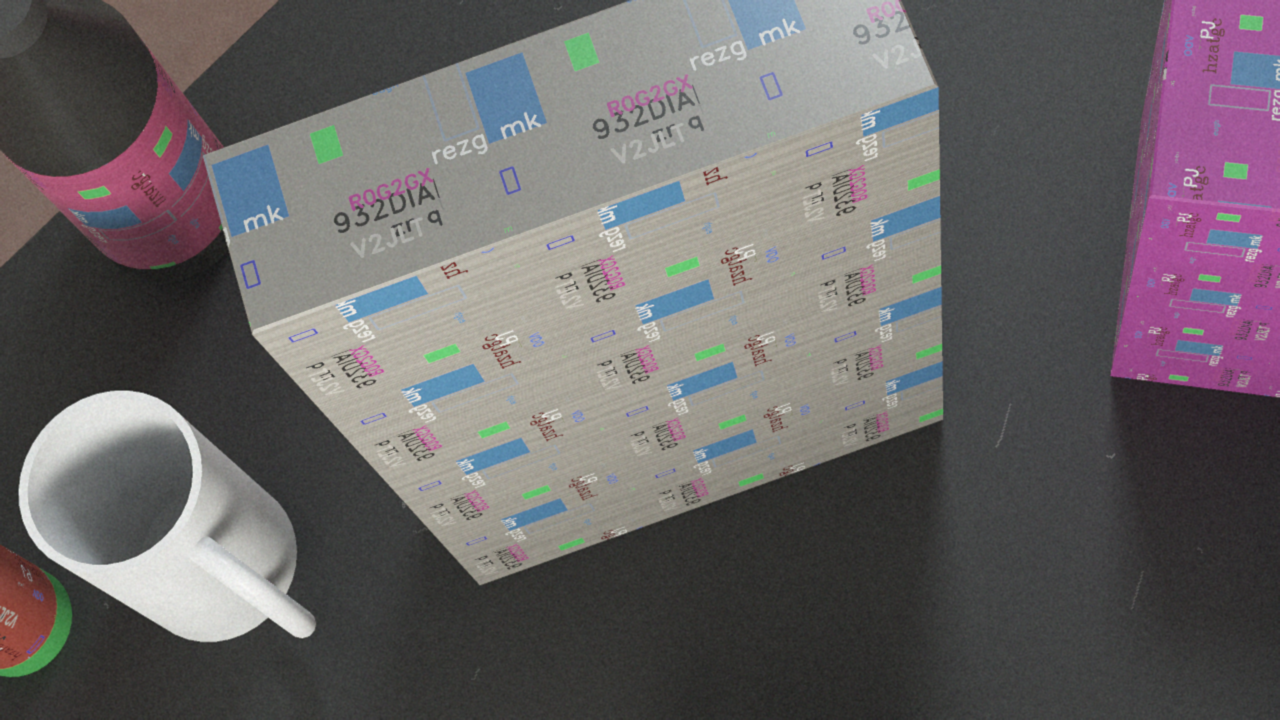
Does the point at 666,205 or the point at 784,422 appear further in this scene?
the point at 784,422

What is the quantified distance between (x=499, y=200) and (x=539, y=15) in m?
0.355

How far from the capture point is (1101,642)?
0.765 metres

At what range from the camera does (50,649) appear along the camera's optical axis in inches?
32.01

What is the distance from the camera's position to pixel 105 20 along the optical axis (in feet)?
2.476

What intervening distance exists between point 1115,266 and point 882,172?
26.4cm

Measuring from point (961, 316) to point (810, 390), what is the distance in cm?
11.7

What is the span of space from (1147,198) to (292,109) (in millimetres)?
387

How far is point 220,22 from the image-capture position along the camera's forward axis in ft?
4.536

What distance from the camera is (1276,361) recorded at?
751 mm

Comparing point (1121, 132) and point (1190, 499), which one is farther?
point (1121, 132)

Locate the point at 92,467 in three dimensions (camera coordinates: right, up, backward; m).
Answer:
(-0.199, -0.039, -0.766)

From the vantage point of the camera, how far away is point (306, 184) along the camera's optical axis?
21.83 inches

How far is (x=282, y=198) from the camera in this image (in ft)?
1.818

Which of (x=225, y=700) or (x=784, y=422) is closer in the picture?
(x=784, y=422)

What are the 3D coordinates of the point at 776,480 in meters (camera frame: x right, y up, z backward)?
(0.052, -0.046, -0.803)

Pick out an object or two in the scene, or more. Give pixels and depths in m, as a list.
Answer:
- mug (135, 495): 0.804 m

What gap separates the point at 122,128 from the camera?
2.488 ft
